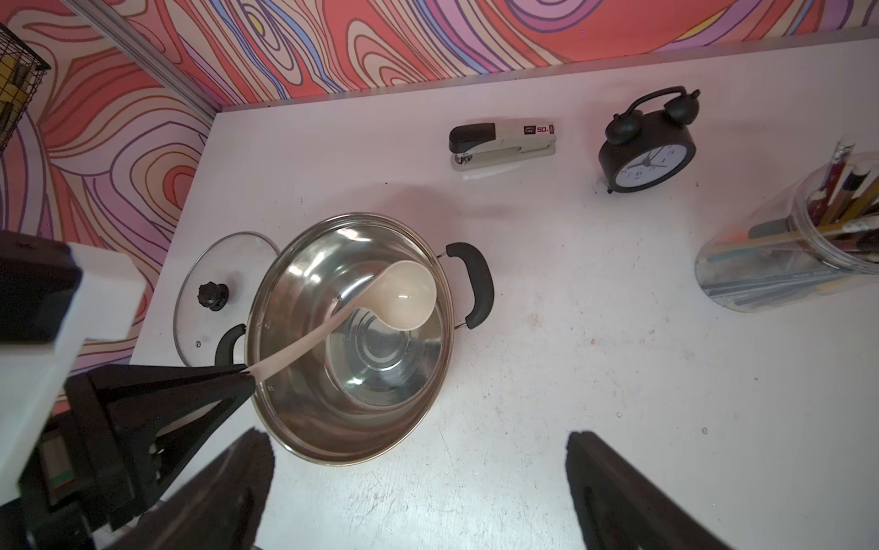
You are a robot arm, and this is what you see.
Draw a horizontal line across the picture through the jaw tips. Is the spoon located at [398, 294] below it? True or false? false
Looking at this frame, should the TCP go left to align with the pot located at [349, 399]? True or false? true
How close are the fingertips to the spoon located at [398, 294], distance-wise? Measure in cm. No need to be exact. 26 cm
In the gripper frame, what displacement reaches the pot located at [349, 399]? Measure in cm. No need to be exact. 11 cm to the left, then 25 cm down, then 25 cm forward
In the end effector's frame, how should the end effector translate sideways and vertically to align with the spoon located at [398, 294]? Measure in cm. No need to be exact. 3 cm to the left, then 9 cm down
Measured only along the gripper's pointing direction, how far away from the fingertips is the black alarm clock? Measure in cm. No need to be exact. 30 cm
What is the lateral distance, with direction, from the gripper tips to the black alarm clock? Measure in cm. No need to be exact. 24 cm to the right
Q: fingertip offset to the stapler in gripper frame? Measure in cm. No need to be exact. 9 cm to the right, then 5 cm up, then 41 cm forward
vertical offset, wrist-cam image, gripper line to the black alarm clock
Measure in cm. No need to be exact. 5 cm up
